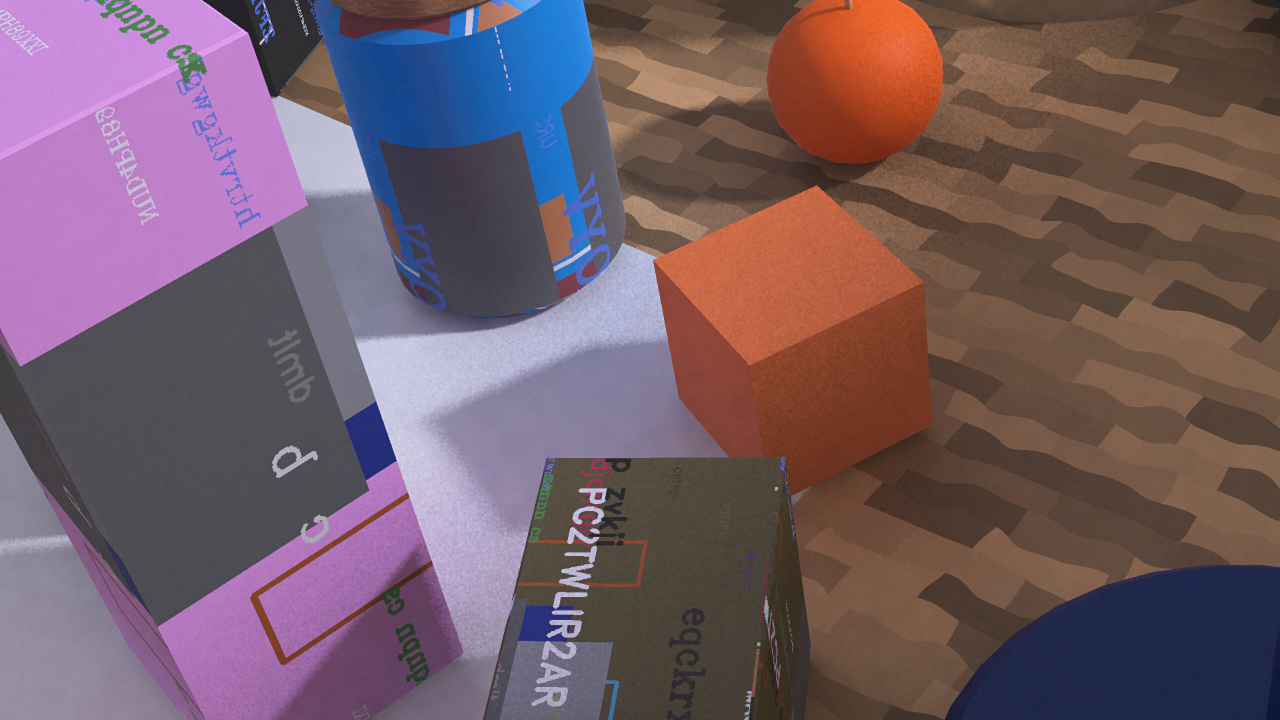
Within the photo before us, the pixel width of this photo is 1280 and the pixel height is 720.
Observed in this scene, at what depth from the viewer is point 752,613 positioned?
38.5 centimetres

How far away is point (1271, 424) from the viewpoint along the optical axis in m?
0.502

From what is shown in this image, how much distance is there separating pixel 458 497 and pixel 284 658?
0.328ft

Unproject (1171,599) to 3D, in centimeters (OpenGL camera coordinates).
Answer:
(13.2, -5.9, -44.1)

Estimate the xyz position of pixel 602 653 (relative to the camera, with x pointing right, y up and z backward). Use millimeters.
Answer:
(-8, -63, -383)

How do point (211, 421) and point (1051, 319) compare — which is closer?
point (211, 421)

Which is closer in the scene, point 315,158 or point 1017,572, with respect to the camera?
point 1017,572

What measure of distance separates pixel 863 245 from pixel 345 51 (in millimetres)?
162

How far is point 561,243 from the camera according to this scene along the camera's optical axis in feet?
1.856

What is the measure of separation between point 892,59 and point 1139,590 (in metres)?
0.213

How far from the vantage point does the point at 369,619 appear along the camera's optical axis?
0.452 meters

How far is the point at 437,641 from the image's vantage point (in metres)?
0.473

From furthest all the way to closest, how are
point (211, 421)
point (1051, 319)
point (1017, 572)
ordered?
point (1051, 319) → point (1017, 572) → point (211, 421)

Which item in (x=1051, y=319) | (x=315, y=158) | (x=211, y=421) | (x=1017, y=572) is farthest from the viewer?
(x=315, y=158)

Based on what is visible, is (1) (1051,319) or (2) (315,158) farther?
(2) (315,158)

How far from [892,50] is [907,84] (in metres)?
0.012

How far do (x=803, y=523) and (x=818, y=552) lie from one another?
0.039 feet

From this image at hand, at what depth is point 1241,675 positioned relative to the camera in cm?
42.1

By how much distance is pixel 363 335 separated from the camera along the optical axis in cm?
58.9

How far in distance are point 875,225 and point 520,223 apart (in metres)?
0.123

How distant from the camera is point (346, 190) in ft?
2.140

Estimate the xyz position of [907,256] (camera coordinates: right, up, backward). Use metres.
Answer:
(0.087, 0.034, -0.580)

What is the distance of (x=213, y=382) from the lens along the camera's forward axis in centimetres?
38.6
